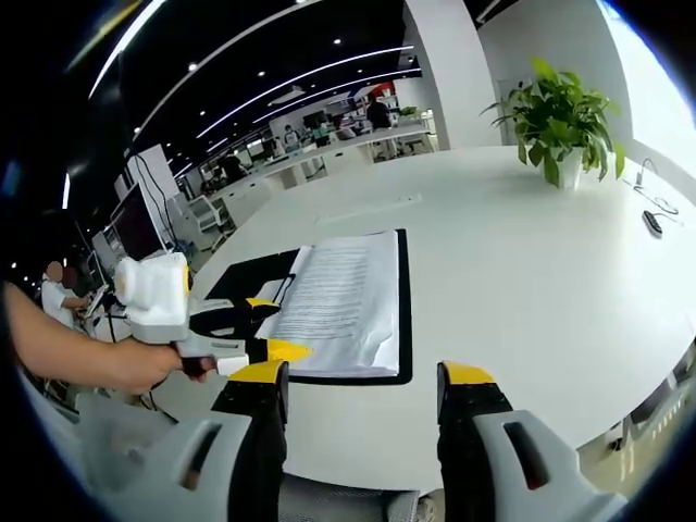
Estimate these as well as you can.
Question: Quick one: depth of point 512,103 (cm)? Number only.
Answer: 42.8

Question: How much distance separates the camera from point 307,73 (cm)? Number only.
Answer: 360.2

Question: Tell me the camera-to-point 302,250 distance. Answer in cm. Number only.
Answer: 49.1

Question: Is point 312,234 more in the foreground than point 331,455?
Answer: no

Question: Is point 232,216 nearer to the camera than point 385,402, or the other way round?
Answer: point 385,402

